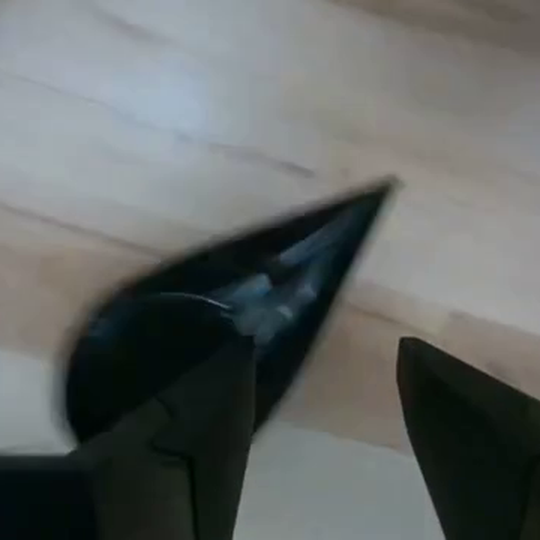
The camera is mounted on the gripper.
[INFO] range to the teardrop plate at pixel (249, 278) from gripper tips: 2.9 cm
